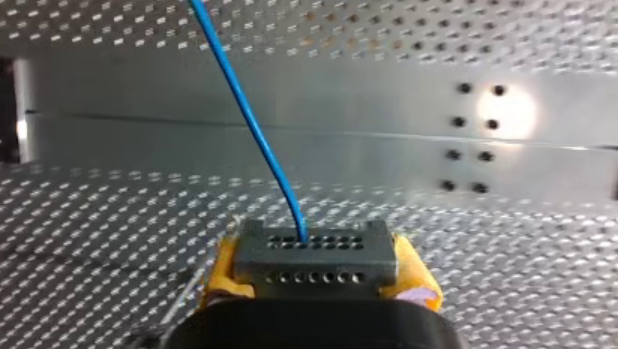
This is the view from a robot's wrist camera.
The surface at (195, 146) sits 43.7 cm from the camera.
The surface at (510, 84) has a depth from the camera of 41.1 cm.
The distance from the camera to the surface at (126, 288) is 47.2 cm.
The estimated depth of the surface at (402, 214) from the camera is 44.2 cm.
